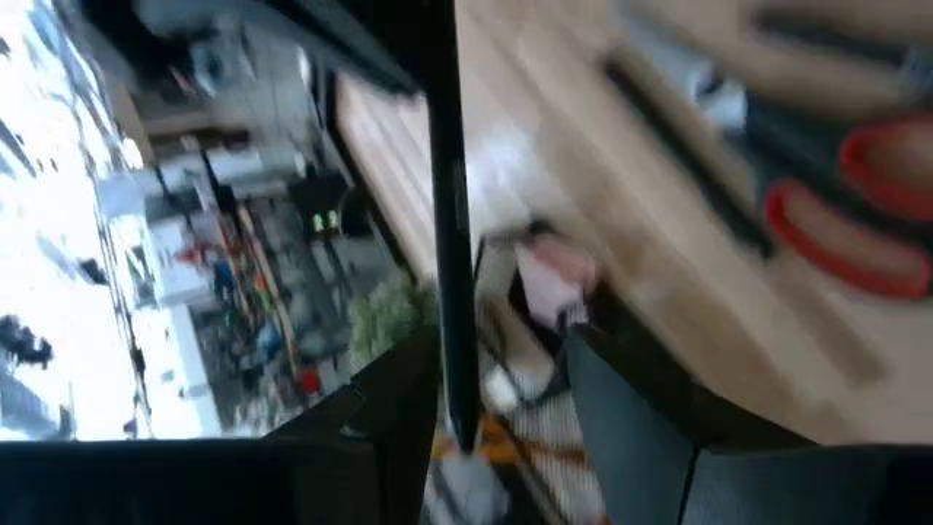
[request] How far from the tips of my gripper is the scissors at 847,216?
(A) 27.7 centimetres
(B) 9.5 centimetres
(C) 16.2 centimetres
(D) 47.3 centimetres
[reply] (C) 16.2 centimetres
